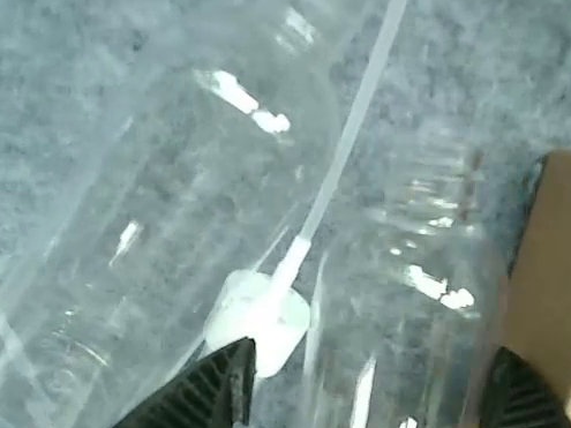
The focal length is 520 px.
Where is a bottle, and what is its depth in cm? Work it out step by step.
Pixel: (218, 144)
Edge pixels: (100, 162), (261, 261)
Size in the image = sqrt((261 - 100)**2 + (261 - 162)**2) = 189 px
Actual size ~ 4.6 cm
Depth = focal length * actual size / size in the image = 520 * 4.6 / 189 = 12.7 cm
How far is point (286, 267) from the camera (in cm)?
13.3
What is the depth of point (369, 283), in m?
0.135
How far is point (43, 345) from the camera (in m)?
0.140
